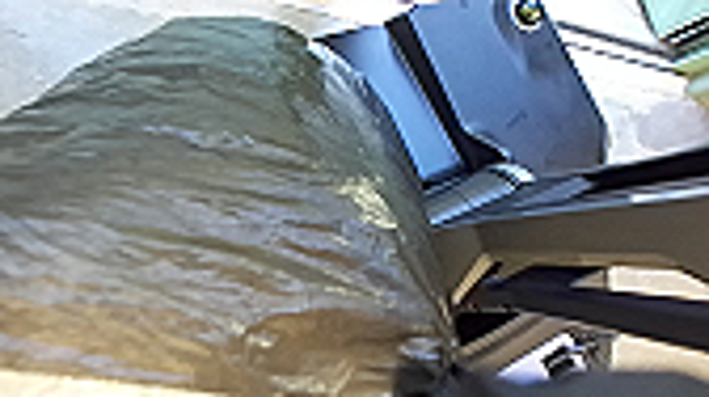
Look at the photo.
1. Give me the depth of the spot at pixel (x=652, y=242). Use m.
0.160 metres
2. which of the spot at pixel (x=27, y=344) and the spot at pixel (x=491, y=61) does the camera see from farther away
the spot at pixel (x=491, y=61)
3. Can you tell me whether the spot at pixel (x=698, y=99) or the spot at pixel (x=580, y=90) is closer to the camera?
the spot at pixel (x=580, y=90)
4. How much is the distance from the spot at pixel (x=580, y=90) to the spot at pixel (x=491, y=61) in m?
0.154 metres
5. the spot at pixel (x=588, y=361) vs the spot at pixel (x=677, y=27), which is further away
the spot at pixel (x=677, y=27)
